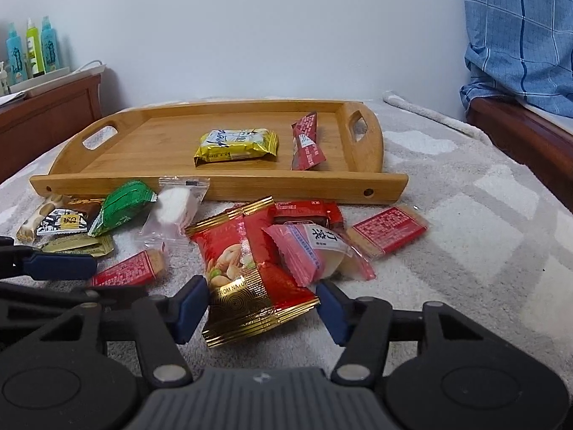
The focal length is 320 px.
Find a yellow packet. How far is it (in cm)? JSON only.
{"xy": [256, 142], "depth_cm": 30.8}
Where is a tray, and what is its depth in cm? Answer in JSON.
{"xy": [155, 142], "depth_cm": 38.0}
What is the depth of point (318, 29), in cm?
64.4
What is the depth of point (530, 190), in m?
0.27
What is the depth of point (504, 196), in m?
0.26
